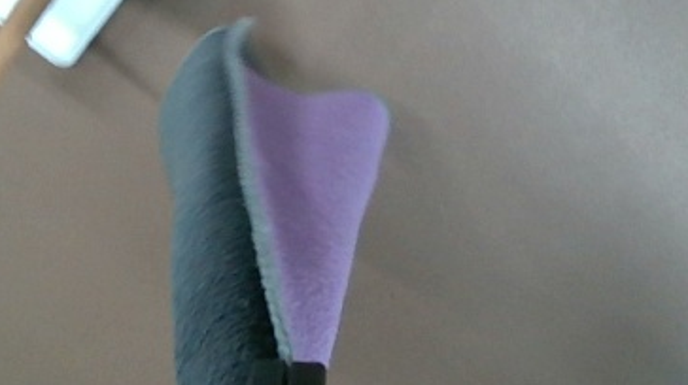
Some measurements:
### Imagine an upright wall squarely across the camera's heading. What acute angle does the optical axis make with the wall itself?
26 degrees

